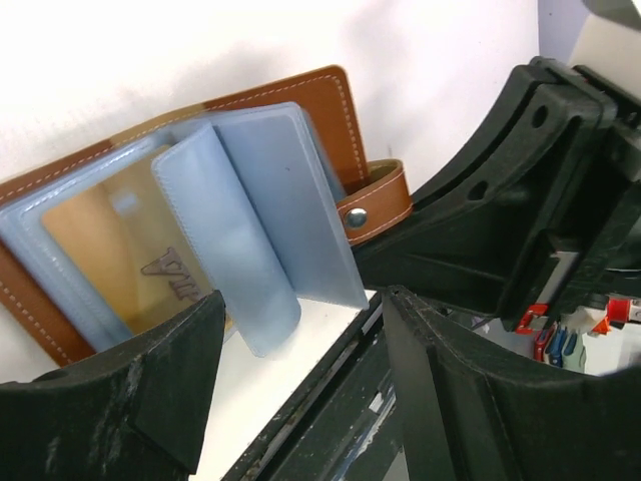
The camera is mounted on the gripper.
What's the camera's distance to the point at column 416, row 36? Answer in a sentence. In camera coordinates, the point at column 416, row 36 has a depth of 29.4 cm.
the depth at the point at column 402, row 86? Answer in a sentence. The point at column 402, row 86 sits 28.9 cm from the camera.
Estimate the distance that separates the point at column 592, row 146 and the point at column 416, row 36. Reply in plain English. Straight-line distance, the point at column 592, row 146 to the point at column 416, row 36: 20.9 cm.
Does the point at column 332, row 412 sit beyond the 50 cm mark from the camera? no
